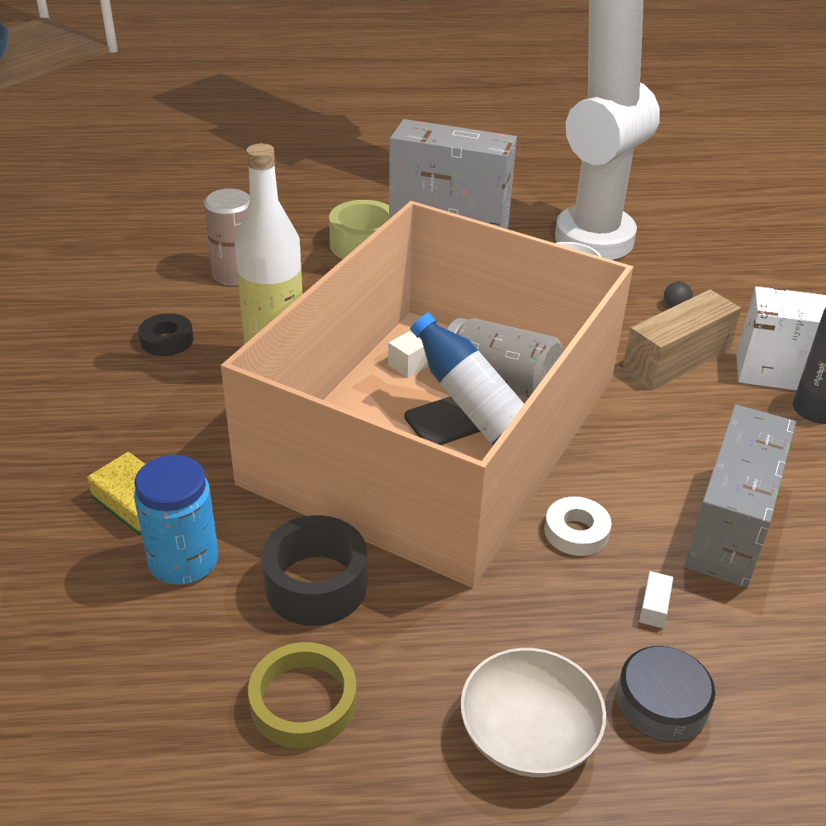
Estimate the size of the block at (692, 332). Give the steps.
Physical size ≈ 17.1 cm
Endpoints: (623, 367), (740, 309)
Size in pixels = √((740 - 623)² + (367 - 309)²) = 131 px
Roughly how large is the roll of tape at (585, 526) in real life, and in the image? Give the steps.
Physical size ≈ 6.9 cm
Endpoints: (546, 519), (610, 532)
Size in pixels = √((610 - 546)² + (532 - 519)²) = 65 px
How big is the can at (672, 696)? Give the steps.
Physical size ≈ 8.3 cm
Endpoints: (619, 677), (710, 710)
Size in pixels = √((710 - 619)² + (710 - 677)²) = 97 px
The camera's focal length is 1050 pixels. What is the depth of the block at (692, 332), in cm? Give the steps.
Distance = focal length × physical size / size in pixels = 1050 × 17.1 / 131 = 137.1 cm
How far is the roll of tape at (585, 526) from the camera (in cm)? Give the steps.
Distance = focal length × physical size / size in pixels = 1050 × 6.9 / 65 = 111.5 cm
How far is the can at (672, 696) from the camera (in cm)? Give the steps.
Distance = focal length × physical size / size in pixels = 1050 × 8.3 / 97 = 89.8 cm
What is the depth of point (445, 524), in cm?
103.7
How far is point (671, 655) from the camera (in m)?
0.97
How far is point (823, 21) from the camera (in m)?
2.35
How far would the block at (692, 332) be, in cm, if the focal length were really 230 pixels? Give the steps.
Distance = focal length × physical size / size in pixels = 230 × 17.1 / 131 = 30.0 cm
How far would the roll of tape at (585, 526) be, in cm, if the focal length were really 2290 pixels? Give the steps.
Distance = focal length × physical size / size in pixels = 2290 × 6.9 / 65 = 243.1 cm
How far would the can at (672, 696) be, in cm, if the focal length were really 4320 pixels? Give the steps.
Distance = focal length × physical size / size in pixels = 4320 × 8.3 / 97 = 369.6 cm
